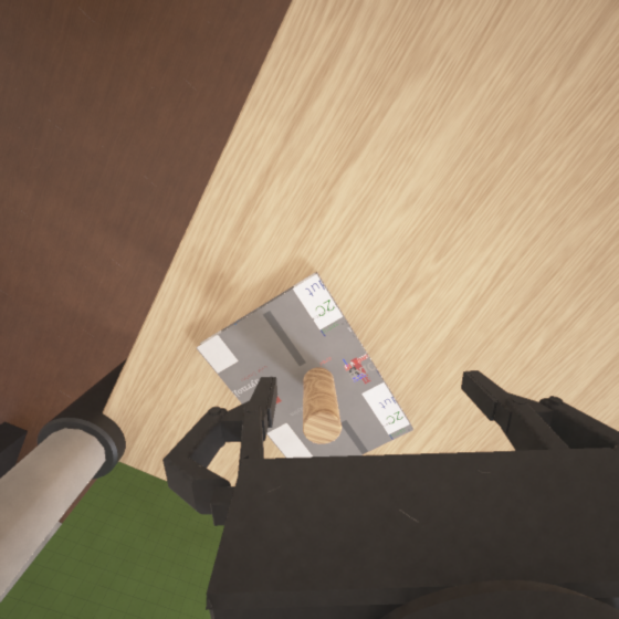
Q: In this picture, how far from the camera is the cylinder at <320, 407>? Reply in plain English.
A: Relative to the camera, the cylinder at <320, 407> sits at a depth of 25.0 centimeters.
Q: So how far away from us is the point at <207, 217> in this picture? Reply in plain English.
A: The point at <207, 217> lies at roughly 27.8 centimeters from the camera.
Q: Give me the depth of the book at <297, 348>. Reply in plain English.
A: From the viewpoint of this photo, the book at <297, 348> is 30.8 centimeters away.
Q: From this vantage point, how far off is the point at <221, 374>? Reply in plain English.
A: The depth of the point at <221, 374> is 31.6 centimeters.
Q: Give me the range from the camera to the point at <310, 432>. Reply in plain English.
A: Judging by eye, the point at <310, 432> is 24.9 centimeters from the camera.
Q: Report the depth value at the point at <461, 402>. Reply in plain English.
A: The camera is separated from the point at <461, 402> by 34.6 centimeters.
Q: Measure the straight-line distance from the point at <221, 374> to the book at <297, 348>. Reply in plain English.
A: As the crow flies, the point at <221, 374> to the book at <297, 348> is 8.8 centimeters.
